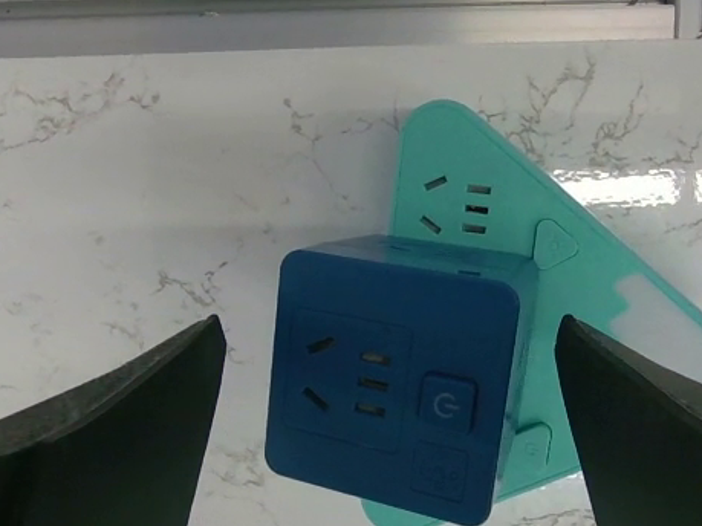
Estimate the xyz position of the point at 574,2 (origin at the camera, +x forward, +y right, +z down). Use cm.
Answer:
(22.5, 8.7, -10.2)

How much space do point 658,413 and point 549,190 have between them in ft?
0.337

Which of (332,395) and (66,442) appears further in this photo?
(332,395)

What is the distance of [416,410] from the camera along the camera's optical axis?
0.140 meters

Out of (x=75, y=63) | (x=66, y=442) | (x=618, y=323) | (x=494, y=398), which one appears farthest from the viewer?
(x=75, y=63)

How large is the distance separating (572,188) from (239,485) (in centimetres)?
17.8

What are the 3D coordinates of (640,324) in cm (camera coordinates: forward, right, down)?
(17.5, 8.8, 1.9)

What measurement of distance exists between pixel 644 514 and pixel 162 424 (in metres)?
0.086

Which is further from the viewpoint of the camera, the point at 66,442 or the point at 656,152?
the point at 656,152

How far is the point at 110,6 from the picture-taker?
0.240m

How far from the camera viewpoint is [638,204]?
214 millimetres

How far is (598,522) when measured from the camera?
0.118 metres

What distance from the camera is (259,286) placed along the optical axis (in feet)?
0.782

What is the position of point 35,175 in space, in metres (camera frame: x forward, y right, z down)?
(0.246, -0.125, -0.035)

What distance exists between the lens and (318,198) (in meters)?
0.231

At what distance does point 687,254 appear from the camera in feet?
0.702

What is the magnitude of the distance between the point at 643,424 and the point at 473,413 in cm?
4.5

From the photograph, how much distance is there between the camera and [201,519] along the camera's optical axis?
25.5 centimetres

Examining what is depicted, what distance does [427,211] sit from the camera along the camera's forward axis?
0.636 ft

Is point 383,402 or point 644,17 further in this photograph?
point 644,17

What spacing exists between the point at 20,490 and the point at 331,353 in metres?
0.080

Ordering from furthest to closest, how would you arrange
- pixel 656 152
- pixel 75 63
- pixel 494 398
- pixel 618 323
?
pixel 75 63 > pixel 656 152 > pixel 618 323 > pixel 494 398

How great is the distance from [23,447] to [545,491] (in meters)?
0.206
